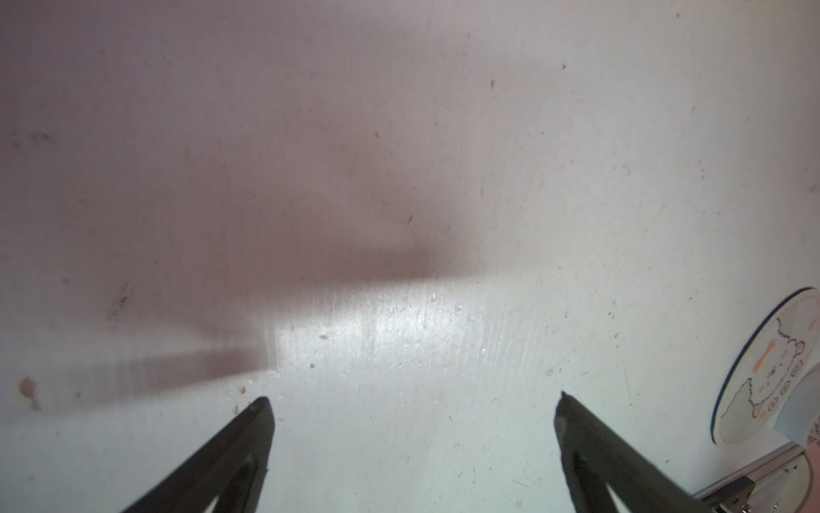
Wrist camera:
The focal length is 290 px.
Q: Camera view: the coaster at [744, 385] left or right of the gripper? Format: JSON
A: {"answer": "right"}
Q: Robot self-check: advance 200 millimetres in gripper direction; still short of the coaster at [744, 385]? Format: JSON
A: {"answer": false}
